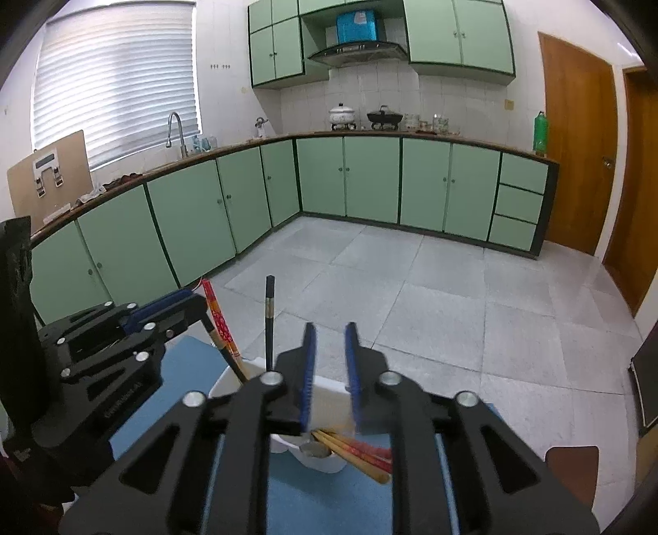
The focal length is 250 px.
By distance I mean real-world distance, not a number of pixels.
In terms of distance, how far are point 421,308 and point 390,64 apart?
6.799 feet

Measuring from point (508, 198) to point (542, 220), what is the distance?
31.5 centimetres

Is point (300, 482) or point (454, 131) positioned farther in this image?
point (454, 131)

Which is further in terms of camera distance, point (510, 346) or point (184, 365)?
point (510, 346)

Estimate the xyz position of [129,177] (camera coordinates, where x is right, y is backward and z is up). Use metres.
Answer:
(-1.095, -0.990, 0.498)

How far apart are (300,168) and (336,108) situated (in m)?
0.638

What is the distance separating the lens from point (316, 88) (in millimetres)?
2097

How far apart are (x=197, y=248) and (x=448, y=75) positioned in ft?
7.575

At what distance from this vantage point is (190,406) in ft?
0.198

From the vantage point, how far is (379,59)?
1598 millimetres

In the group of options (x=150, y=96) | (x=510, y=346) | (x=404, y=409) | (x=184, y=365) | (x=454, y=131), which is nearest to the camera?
(x=404, y=409)

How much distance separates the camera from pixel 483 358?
2.938 ft

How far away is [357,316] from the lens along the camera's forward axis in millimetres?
1202

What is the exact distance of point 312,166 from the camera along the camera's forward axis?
203.9cm

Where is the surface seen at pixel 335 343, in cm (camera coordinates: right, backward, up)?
(2.4, -107.2, -32.4)

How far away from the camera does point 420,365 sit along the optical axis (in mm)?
926

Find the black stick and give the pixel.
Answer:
[269,325]

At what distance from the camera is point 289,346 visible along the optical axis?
1068 millimetres
